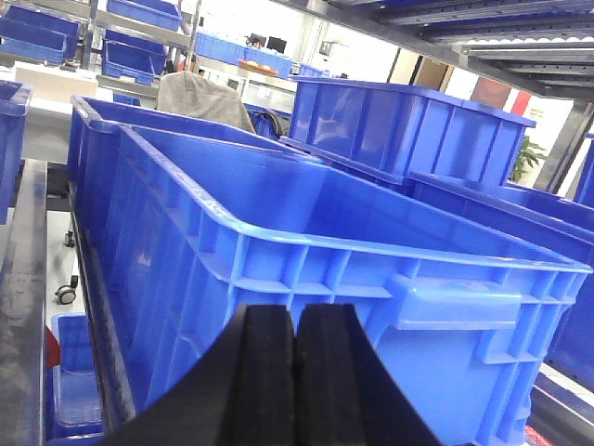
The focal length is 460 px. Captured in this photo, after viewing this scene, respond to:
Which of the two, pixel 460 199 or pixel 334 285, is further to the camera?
pixel 460 199

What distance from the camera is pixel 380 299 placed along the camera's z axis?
270 mm

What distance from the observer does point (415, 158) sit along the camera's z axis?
833 millimetres

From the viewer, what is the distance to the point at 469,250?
17.85 inches

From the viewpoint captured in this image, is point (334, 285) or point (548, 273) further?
point (548, 273)

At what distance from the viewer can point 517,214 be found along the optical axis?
0.620 meters

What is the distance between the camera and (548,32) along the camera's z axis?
0.930 metres

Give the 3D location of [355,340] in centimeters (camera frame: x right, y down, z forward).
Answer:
(1.4, 2.9, 9.6)

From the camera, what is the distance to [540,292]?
349mm

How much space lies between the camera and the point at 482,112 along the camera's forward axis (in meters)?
0.877

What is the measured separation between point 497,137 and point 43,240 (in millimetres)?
813

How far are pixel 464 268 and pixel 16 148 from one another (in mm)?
519

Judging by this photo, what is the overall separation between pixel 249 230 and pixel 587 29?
2.967 feet

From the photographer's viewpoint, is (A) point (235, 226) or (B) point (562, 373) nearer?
(A) point (235, 226)

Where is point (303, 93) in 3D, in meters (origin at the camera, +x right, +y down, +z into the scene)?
(0.042, -0.267, 1.123)

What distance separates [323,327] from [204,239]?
0.170 metres

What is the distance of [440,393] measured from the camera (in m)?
0.338
